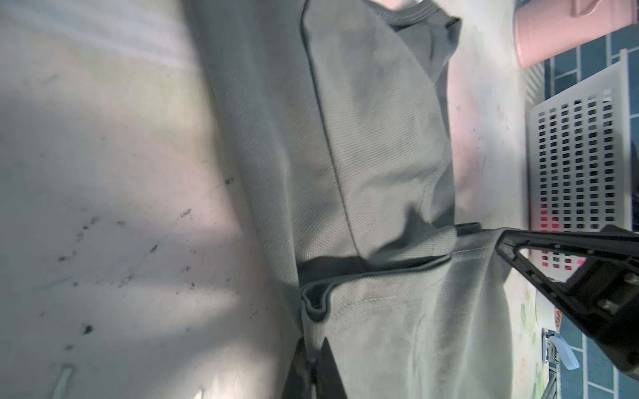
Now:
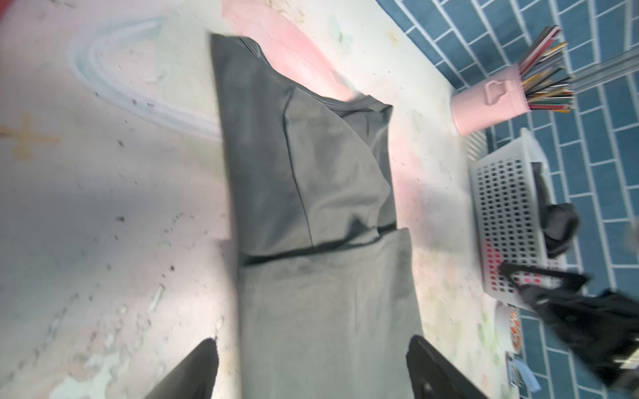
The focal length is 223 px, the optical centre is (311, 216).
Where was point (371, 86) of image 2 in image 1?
out of view
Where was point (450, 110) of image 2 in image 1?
[512, 29]
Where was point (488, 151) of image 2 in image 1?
[545, 90]
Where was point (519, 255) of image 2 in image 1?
[589, 225]
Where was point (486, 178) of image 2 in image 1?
[552, 125]
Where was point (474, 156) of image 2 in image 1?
[532, 98]
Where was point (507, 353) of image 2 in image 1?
[544, 330]
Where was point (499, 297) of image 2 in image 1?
[548, 274]
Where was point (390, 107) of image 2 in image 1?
[458, 20]
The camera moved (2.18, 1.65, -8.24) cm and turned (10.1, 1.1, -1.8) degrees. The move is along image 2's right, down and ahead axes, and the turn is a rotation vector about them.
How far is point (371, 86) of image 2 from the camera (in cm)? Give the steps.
In image 1: out of view, so can't triangulate
Estimated depth ≈ 32.8 cm
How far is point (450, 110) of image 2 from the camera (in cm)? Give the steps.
In image 1: (512, 29)
Lens distortion: small, but non-square pixels can throw off triangulation
Estimated depth ≈ 51.0 cm
